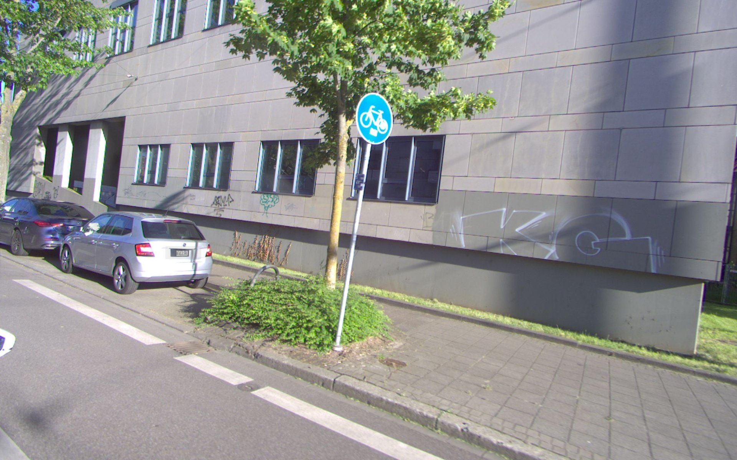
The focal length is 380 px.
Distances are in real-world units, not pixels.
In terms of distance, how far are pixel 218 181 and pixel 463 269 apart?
9.53 metres

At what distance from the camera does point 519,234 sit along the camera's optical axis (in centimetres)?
817

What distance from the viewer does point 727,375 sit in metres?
5.50

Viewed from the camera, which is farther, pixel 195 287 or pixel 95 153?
pixel 95 153

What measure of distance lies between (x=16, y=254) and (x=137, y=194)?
742cm

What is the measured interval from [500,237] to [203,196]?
10746 mm

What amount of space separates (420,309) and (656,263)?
4.38m

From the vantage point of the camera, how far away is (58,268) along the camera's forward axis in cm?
862

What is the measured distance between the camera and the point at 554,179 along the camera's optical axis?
786 cm

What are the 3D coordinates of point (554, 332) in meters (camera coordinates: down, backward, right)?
(1.65, -7.00, 3.42)

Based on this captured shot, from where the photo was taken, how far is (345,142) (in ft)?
18.7

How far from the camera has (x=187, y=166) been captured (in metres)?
14.6

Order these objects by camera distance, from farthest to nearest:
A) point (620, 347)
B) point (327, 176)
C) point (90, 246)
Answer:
point (327, 176) → point (90, 246) → point (620, 347)

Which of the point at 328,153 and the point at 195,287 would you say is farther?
the point at 195,287

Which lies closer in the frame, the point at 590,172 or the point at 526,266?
the point at 590,172

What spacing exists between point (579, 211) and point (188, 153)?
44.2 ft

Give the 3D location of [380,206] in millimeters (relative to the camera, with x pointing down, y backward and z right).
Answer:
(-873, -10004, 275)

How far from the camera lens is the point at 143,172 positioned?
16533mm

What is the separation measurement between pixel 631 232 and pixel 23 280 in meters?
11.4

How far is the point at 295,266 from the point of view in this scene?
38.3 feet

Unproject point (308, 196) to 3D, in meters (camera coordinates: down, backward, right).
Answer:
(-1.28, -11.31, -1.83)

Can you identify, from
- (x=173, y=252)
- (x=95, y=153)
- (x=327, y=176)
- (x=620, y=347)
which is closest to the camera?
(x=620, y=347)

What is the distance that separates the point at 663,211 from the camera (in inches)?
272
